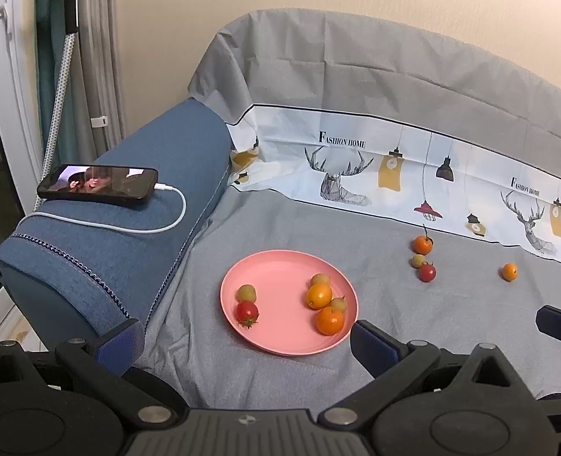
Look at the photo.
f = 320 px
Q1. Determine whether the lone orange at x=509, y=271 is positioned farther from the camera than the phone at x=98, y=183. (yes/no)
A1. yes

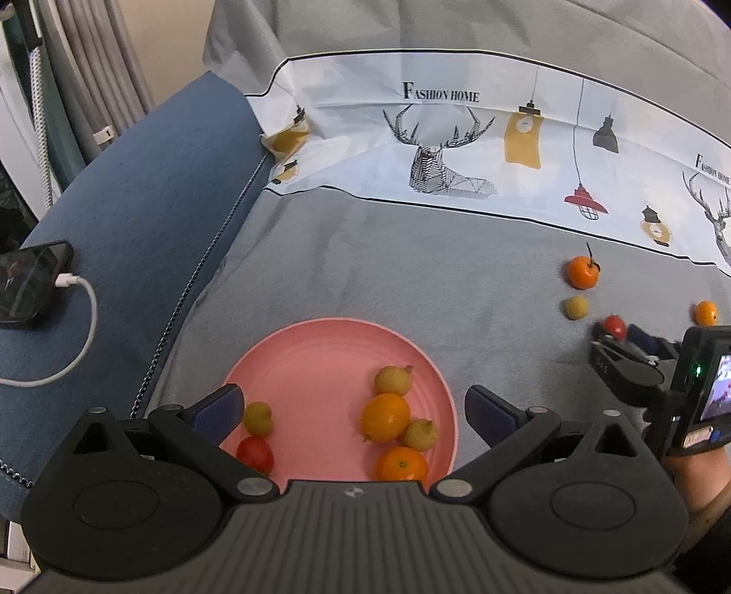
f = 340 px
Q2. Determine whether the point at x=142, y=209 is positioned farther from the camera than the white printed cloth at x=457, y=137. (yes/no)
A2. no

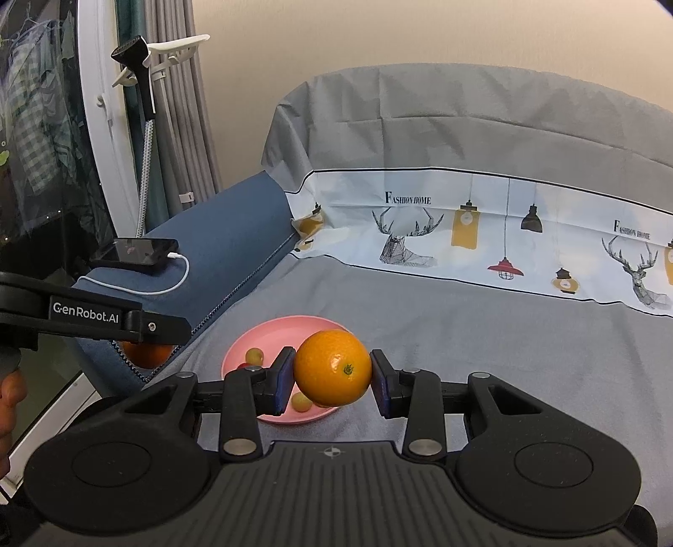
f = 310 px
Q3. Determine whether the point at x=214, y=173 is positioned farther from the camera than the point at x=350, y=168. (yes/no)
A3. yes

